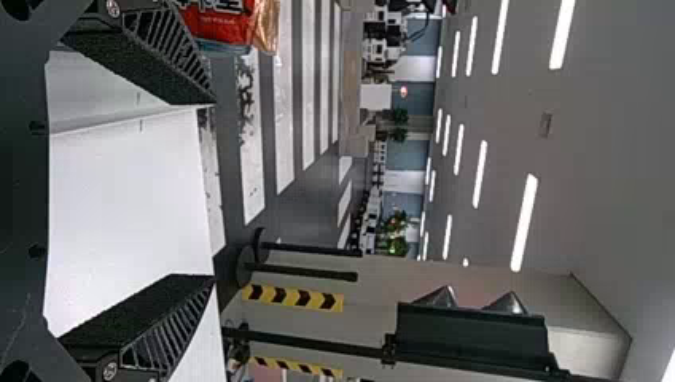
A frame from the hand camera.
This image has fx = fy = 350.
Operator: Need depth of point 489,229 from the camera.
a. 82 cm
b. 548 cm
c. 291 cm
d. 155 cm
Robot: b
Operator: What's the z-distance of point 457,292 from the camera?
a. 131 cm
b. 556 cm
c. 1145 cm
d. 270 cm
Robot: d
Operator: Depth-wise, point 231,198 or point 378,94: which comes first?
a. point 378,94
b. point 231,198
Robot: b
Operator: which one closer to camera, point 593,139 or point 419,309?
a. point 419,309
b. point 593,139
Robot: a
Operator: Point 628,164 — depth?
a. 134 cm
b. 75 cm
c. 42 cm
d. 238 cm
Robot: d
